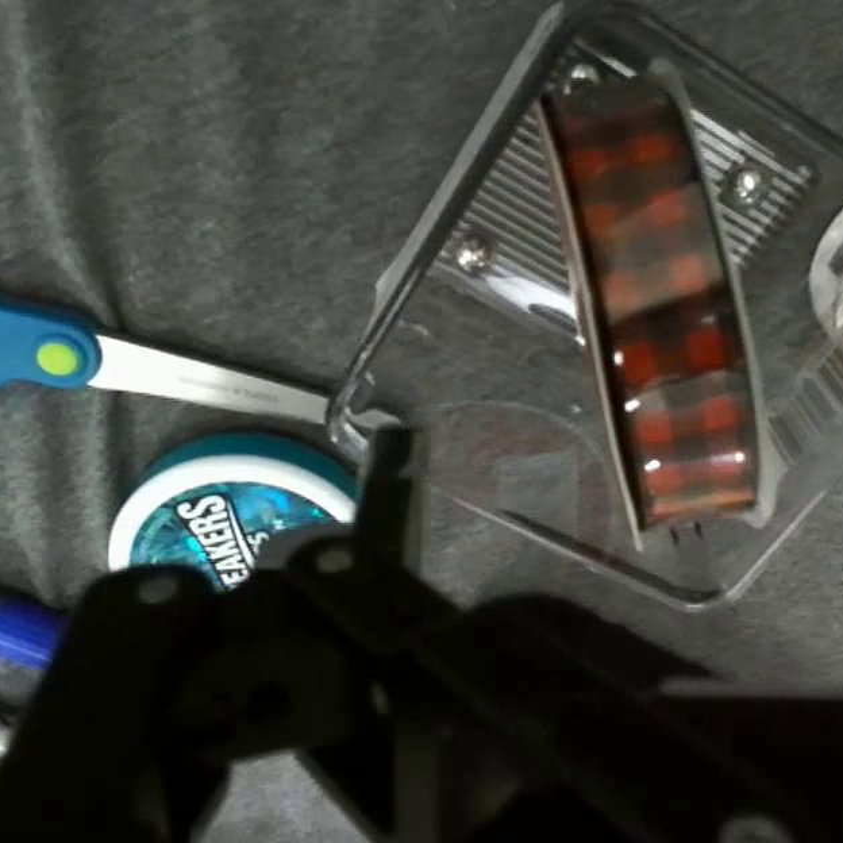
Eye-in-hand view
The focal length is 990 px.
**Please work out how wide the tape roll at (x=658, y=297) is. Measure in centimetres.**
2.6 cm

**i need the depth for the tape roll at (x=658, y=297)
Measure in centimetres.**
16.4 cm

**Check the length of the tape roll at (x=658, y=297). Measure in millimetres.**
80 mm

